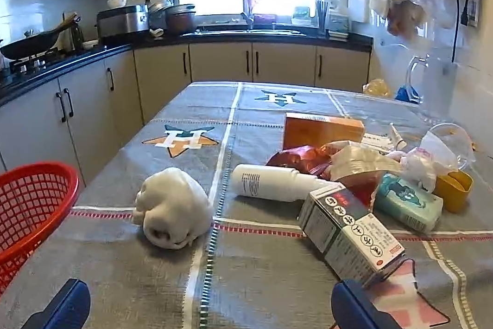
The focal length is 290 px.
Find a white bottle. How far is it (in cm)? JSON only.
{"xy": [276, 183], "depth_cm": 24.1}
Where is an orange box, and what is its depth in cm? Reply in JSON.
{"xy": [304, 129], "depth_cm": 32.9}
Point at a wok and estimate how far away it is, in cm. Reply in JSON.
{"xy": [34, 45], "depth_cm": 99.2}
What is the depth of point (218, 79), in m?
1.59
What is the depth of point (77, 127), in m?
1.14
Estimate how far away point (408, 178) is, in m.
0.25
